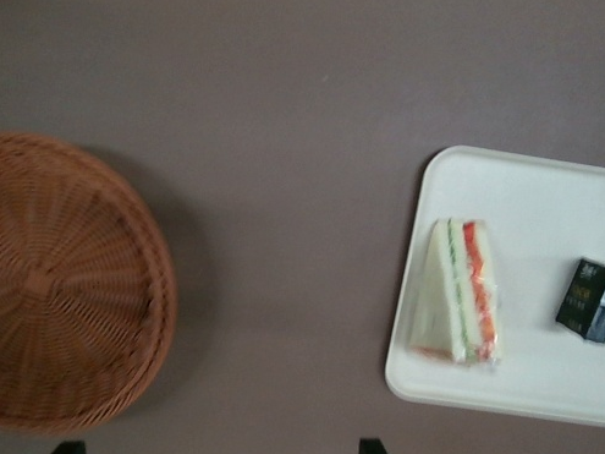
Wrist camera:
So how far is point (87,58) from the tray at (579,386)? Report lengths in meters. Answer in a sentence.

I'd say 0.611 m.

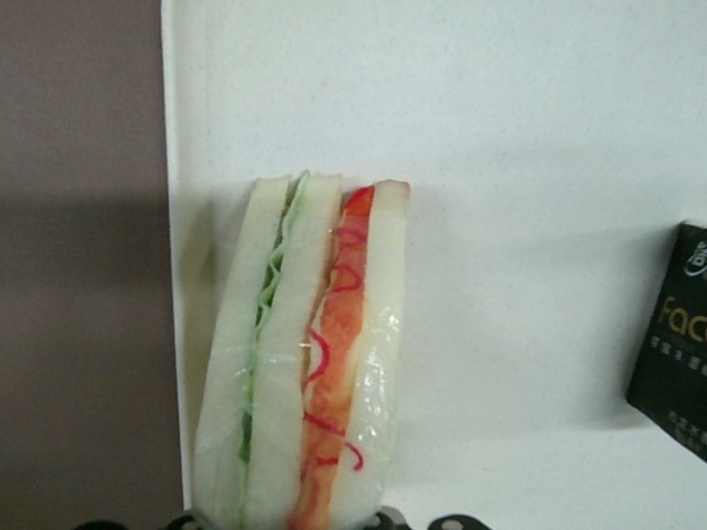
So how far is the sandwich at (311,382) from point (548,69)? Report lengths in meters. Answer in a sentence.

I'd say 0.139 m.

